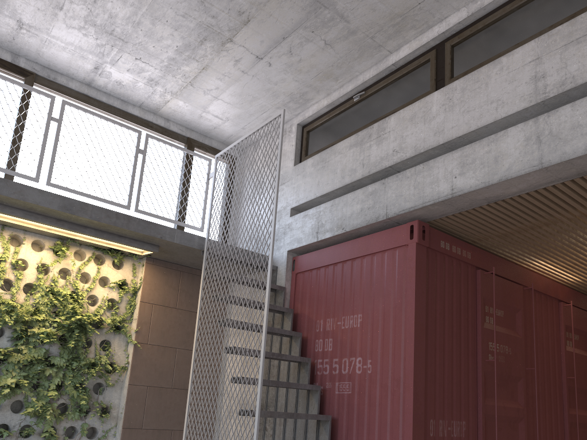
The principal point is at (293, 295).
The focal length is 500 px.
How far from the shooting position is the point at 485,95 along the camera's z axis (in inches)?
169

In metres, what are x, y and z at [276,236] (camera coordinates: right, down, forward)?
(-0.22, -0.76, 6.46)

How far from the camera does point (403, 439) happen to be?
4.44m

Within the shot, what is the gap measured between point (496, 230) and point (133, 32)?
4.32 metres

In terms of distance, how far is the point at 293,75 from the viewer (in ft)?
19.1

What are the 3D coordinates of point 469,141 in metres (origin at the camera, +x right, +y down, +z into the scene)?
(1.58, -1.38, 4.52)

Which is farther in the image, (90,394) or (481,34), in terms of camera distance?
(90,394)

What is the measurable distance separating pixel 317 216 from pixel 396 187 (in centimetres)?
119

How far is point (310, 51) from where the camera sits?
213 inches

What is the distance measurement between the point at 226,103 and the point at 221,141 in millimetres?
998

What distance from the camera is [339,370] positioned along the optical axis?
5.24 metres

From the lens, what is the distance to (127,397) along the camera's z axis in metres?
5.91

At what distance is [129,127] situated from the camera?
548 cm

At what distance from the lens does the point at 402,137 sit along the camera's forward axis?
4.99 metres

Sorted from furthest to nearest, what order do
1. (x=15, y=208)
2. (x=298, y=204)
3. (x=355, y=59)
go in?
(x=298, y=204) > (x=355, y=59) > (x=15, y=208)

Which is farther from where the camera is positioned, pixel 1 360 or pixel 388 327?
pixel 1 360

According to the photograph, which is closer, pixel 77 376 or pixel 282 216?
pixel 77 376

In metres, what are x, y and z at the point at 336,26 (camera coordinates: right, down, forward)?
(0.43, -2.70, 5.04)

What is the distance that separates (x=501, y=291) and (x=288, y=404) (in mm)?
2670

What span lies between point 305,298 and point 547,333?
3.04 meters

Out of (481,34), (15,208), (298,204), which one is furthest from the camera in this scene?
(298,204)

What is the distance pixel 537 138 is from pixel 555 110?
0.74ft

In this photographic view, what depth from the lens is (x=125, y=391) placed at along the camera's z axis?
5951 mm
